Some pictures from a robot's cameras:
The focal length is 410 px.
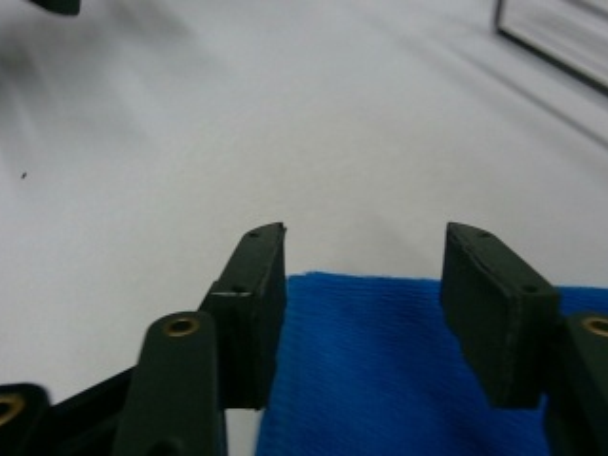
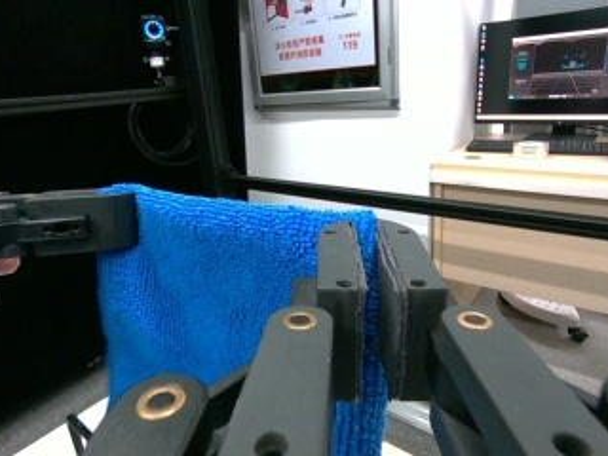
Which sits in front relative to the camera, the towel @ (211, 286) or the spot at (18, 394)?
towel @ (211, 286)
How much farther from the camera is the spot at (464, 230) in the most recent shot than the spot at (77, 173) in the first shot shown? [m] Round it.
1.15
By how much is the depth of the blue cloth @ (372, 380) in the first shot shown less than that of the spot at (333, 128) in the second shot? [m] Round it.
1.35
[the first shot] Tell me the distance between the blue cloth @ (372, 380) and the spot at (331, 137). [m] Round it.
0.12
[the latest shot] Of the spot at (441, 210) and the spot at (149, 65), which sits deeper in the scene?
spot at (149, 65)
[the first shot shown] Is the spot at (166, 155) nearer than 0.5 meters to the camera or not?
yep
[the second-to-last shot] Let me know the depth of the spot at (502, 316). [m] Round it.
0.07
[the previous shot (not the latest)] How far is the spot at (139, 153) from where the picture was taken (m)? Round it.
0.22
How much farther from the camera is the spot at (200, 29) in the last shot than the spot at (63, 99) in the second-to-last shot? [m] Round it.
1.09
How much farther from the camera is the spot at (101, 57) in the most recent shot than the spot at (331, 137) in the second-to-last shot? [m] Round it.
1.09
